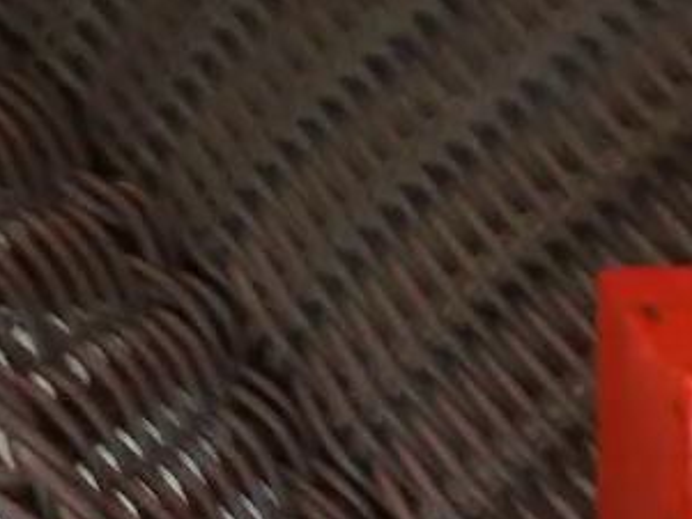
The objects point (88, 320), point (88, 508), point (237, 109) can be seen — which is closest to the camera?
point (88, 508)

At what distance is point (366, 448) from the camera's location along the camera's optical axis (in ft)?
0.82

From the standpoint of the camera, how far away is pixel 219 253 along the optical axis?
25.6cm

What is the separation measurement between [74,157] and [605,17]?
98mm

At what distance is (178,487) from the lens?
0.23 m

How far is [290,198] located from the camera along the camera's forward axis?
253 mm

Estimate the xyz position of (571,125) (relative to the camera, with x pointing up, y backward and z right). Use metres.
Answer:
(0.024, -0.246, 0.040)

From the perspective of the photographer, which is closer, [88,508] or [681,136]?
[88,508]

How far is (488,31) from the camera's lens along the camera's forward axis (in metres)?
0.25

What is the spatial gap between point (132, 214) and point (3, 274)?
0.03 m

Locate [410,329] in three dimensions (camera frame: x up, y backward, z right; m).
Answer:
(-0.013, -0.249, 0.011)

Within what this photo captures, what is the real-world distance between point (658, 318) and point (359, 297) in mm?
133

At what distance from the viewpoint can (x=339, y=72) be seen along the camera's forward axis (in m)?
0.25

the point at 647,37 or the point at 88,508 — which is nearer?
the point at 88,508

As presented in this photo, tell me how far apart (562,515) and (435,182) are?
2.48 inches

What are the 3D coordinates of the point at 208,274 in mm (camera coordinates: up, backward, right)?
(-3, -256, -25)

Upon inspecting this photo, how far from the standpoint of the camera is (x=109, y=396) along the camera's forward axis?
22.9cm

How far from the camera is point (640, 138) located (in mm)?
243

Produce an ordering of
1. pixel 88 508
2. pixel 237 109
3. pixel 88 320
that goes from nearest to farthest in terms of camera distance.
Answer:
pixel 88 508, pixel 88 320, pixel 237 109

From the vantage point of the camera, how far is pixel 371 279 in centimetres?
25.0

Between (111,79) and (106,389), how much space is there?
6.3 cm

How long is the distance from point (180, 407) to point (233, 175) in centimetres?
4.5
